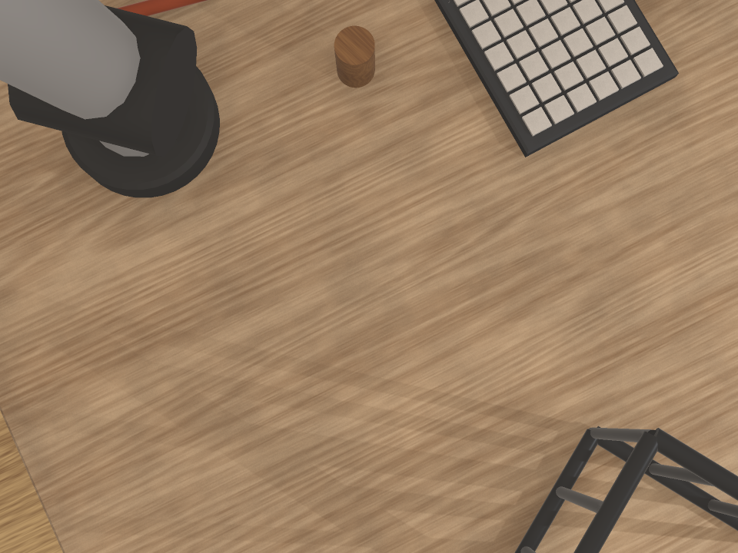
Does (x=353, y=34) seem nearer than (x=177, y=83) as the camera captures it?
No

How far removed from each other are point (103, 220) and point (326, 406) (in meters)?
0.216

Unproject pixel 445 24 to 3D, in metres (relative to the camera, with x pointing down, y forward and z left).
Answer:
(-0.192, 0.786, -0.058)

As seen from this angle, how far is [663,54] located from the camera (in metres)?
0.767

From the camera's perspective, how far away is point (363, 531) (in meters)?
0.735

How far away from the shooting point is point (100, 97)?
0.590 metres

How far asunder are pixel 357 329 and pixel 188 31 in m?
0.244

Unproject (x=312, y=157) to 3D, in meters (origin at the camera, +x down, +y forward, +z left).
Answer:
(-0.089, 0.773, 0.042)

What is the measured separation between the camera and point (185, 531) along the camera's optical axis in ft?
2.413

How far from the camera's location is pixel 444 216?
76.6 centimetres

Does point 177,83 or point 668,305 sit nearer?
point 177,83

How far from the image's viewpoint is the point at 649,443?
1.880 feet

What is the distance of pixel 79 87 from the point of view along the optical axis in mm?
556

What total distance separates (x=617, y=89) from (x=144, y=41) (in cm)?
34.8

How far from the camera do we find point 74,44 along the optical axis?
1.676 ft

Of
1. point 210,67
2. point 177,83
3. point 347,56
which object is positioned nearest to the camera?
point 177,83

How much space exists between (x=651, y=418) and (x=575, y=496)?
0.120 m
